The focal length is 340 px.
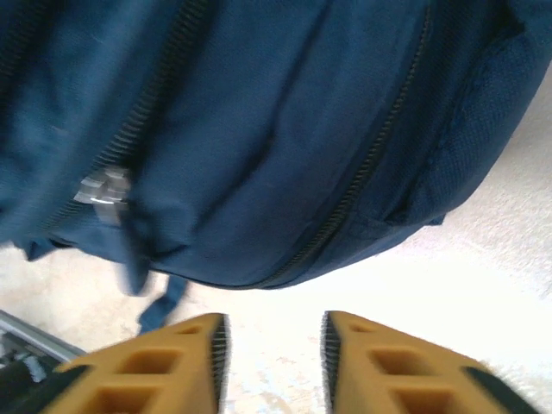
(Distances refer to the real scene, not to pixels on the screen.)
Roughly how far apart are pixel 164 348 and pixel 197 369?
1.3 centimetres

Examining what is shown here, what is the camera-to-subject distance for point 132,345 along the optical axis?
7.1 centimetres

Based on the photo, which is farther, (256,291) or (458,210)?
(256,291)

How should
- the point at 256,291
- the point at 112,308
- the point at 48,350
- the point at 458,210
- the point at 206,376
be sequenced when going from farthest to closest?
the point at 48,350 → the point at 112,308 → the point at 256,291 → the point at 458,210 → the point at 206,376

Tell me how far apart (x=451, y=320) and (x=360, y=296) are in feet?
0.145

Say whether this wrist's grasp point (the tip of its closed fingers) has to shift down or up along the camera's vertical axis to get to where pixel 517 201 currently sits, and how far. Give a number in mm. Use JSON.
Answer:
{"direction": "up", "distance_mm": 35}

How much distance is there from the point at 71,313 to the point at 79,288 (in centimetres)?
4.6

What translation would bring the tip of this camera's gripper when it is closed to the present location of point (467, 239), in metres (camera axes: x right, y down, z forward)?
(0.085, -0.019, 0.055)

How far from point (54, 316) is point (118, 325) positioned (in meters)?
0.136

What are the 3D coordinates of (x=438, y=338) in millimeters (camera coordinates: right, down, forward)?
(80, 65, 164)

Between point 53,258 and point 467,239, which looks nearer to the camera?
point 467,239

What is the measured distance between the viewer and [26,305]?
441 millimetres

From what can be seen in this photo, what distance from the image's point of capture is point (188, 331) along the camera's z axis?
0.256ft

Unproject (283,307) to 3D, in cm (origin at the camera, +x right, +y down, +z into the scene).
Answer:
(0.6, 6.4, 21.2)

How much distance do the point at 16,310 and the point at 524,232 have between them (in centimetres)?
57.7

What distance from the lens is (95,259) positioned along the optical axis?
32.3 cm

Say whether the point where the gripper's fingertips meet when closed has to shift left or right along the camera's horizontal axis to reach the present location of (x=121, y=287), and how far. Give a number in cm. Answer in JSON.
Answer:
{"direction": "left", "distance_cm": 14.0}

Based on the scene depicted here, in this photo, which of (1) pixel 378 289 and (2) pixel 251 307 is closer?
(1) pixel 378 289

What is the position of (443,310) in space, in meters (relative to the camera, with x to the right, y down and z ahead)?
(0.081, 0.050, 0.160)

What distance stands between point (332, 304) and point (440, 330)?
56 millimetres

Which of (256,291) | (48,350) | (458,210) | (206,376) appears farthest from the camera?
(48,350)

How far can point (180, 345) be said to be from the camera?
0.071m

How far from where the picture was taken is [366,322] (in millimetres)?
81

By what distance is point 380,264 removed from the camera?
17.3cm

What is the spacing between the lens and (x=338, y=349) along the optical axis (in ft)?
0.239

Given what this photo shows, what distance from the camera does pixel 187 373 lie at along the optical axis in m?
0.061

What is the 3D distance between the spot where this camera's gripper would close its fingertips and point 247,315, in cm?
14.3
